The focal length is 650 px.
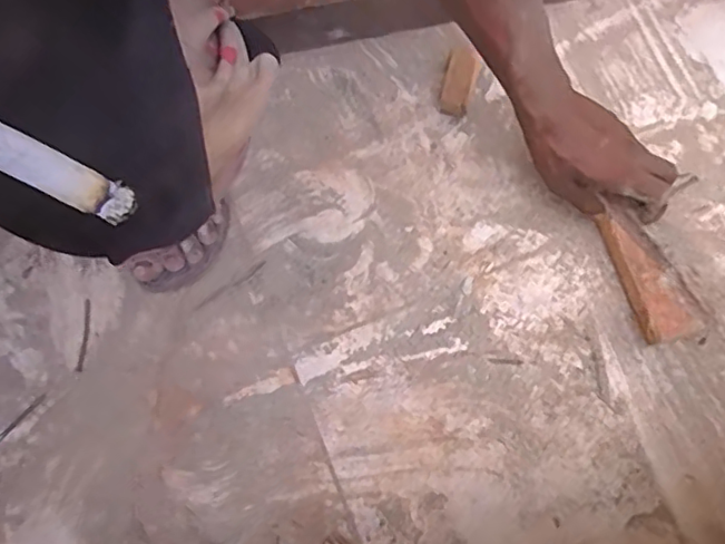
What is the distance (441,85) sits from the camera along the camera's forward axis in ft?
2.242

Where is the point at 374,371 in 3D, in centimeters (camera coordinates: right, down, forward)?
(1.2, 9.6, 62.6)

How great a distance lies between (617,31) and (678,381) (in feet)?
1.213

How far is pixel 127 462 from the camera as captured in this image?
613 millimetres

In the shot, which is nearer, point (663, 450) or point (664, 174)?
point (664, 174)

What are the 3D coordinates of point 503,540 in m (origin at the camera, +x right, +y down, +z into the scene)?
(0.129, 0.245, 0.593)

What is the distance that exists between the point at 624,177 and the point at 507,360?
20.0 centimetres

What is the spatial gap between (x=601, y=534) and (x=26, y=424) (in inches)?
21.37

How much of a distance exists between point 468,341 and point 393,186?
173mm

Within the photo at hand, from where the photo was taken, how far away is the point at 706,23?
68.5 centimetres

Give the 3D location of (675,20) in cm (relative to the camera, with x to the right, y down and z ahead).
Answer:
(33.4, -26.8, 68.7)

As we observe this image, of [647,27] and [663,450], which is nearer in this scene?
[663,450]

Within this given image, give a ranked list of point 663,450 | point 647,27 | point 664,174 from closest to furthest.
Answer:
point 664,174 → point 663,450 → point 647,27

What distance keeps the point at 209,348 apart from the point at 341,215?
18.3 cm

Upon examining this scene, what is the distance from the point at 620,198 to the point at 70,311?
0.534 m

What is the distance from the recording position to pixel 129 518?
601mm

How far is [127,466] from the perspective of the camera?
612 millimetres

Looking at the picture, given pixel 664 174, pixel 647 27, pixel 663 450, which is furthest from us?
pixel 647 27

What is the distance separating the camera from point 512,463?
604mm

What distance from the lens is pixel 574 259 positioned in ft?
2.095

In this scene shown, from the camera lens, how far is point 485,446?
0.607m

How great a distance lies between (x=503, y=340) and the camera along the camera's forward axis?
629mm

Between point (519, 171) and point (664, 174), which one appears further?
point (519, 171)
